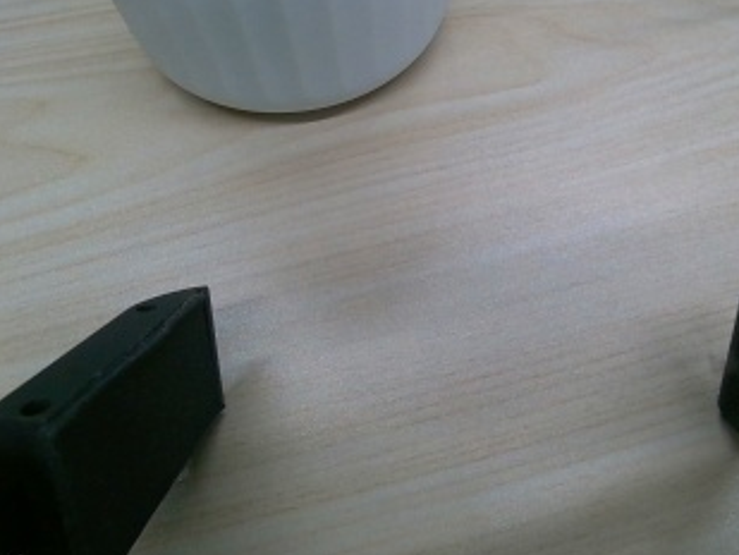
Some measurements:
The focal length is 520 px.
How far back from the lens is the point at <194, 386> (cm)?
Around 8.0 cm.
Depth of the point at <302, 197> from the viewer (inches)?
Looks like 4.7 in.
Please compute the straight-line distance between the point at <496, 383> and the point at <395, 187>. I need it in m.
Looks like 0.049 m.
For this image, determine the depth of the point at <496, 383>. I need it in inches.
Roughly 3.8 in.
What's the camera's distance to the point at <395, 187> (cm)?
11.8 cm from the camera.
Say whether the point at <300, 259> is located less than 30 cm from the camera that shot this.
Yes
